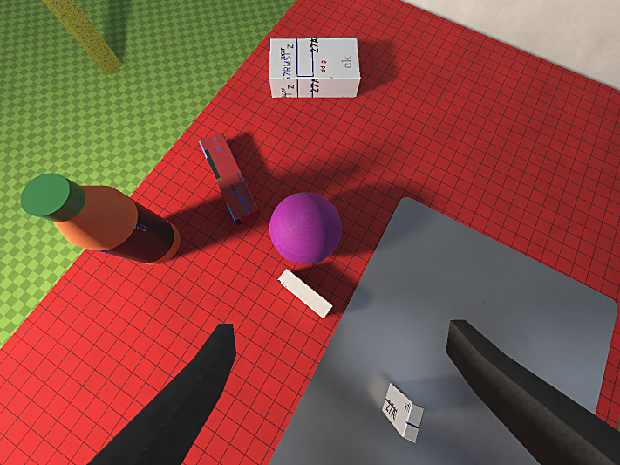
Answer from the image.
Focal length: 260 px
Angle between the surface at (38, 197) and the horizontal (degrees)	0°
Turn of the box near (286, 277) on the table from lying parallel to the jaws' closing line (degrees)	39°
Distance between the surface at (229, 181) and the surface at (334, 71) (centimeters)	18.9 cm
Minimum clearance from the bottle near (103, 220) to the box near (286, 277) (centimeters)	12.1 cm
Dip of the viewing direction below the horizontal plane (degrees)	74°
